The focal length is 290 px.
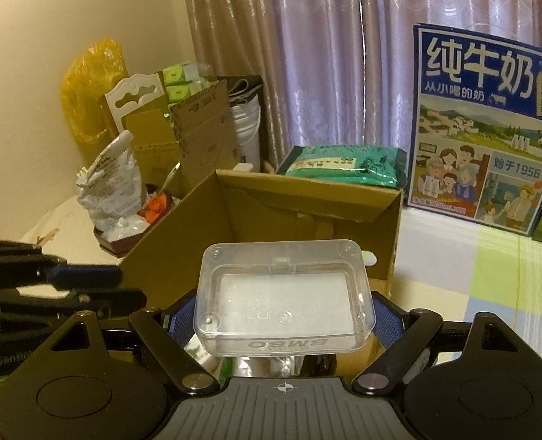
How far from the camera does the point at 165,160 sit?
1.005 meters

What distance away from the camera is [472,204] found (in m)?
0.367

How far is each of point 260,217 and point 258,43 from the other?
50.08 inches

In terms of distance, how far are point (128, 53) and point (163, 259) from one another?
1543 mm

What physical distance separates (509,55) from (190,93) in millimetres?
1177

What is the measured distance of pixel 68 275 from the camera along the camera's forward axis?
16.0 centimetres

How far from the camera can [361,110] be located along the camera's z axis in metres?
1.300

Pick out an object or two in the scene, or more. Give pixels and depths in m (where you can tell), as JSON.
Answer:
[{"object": "open cardboard box", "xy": [310, 197], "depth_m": 0.299}, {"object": "clear plastic case", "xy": [286, 299]}]

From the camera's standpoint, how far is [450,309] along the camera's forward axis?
0.932ft

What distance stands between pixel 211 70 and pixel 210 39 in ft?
1.750

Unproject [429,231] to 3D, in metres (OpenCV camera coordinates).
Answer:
(0.226, 0.016, 0.385)

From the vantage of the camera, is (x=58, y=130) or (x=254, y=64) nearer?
(x=58, y=130)

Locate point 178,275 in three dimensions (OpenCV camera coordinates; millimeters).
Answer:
(-99, 59, 303)

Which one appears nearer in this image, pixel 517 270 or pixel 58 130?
pixel 517 270

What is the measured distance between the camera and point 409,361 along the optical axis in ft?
0.199

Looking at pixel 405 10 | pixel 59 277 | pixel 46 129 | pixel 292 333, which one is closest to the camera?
pixel 292 333

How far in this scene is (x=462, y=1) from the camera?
2.447 ft

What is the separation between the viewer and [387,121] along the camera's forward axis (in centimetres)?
124.6
